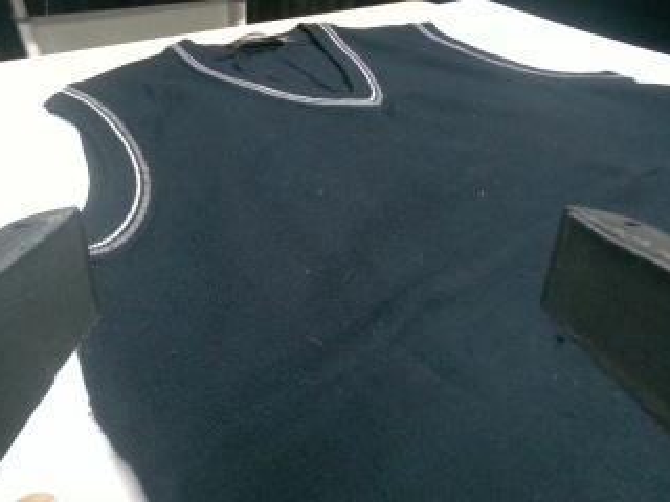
point (398, 222) or point (266, 475) nearer to camera
=> point (266, 475)
Of point (220, 195) and point (160, 431), which one is farther from the camera?
=> point (220, 195)
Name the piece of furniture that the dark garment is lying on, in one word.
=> Table
Of point (74, 218) and the vest seen at (354, 272), is the latter farther from the camera? Answer yes or no.
=> yes
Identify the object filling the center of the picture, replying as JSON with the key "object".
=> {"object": "sweater vest"}
Where along the depth axis is point (499, 120), counting from the camera? No need to be exact.
=> 34 cm
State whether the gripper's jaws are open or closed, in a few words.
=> Open, spread wide apart
